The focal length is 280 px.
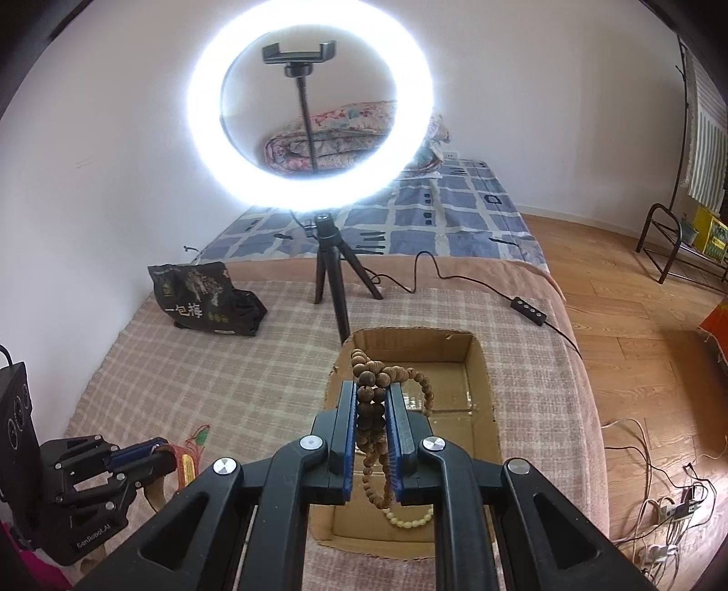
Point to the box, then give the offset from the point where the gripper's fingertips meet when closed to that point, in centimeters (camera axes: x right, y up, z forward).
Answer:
(487,387), offset (13.4, -4.3, 15.5)

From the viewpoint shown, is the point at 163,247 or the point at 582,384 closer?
the point at 582,384

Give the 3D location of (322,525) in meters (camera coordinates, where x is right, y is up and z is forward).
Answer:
(-0.043, -0.207, 0.218)

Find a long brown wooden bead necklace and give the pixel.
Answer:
[370,409]

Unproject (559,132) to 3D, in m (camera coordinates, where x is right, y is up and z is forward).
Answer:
(1.081, 1.025, 1.027)

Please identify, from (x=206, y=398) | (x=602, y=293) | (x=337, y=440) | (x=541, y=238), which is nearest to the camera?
(x=337, y=440)

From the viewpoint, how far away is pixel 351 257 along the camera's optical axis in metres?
0.412

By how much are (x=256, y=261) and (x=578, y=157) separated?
175.9 cm

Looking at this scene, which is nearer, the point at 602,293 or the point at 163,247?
the point at 163,247

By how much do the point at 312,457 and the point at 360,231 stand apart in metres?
0.719

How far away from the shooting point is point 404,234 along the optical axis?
69.9 cm

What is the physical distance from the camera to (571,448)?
0.258m

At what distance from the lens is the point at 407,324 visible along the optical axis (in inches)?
17.78

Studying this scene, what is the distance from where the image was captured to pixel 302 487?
6.4 centimetres

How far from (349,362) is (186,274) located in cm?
32.5

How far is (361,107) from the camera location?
0.873 m

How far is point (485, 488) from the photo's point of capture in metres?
0.065

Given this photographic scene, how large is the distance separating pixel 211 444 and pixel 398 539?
0.277 metres

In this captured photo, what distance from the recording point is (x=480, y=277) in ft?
1.695
